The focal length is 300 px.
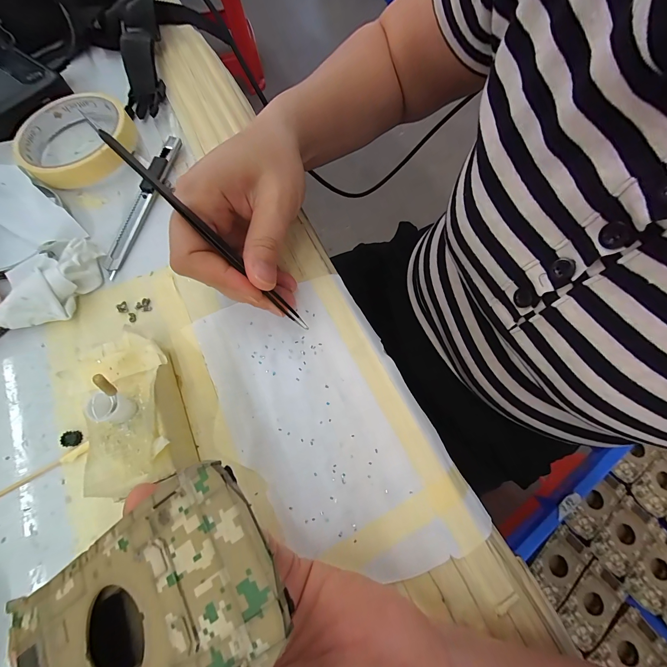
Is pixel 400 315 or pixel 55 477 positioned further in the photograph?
pixel 400 315

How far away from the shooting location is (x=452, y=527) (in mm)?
161

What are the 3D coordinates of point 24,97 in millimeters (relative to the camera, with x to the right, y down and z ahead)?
(-251, -192, 242)

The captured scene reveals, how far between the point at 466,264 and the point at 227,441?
0.201 meters

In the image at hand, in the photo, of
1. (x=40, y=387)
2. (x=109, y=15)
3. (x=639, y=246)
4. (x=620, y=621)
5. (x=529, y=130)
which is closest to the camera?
(x=639, y=246)

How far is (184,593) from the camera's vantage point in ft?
0.250

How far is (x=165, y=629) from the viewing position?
75 millimetres

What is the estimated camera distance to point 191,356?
19.2 cm

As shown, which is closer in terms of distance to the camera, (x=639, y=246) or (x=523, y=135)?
(x=639, y=246)

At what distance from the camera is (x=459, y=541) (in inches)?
6.25

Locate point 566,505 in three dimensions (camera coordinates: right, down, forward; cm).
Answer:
(29.2, 21.6, 37.3)

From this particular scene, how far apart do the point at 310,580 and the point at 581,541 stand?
471 mm

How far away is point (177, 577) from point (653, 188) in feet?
0.713

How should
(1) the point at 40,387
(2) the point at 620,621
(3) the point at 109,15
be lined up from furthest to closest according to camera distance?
(2) the point at 620,621 → (3) the point at 109,15 → (1) the point at 40,387

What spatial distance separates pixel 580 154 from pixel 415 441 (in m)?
0.172

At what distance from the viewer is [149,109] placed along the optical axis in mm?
259

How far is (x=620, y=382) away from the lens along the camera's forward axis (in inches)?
6.07

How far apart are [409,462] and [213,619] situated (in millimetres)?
125

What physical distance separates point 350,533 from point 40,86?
16.04 inches

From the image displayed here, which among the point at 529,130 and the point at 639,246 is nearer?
the point at 639,246

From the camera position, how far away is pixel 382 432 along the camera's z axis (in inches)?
7.10

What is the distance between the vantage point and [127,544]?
0.280 feet

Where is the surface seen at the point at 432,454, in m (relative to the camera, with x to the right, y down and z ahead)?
(0.059, 0.072, 0.177)
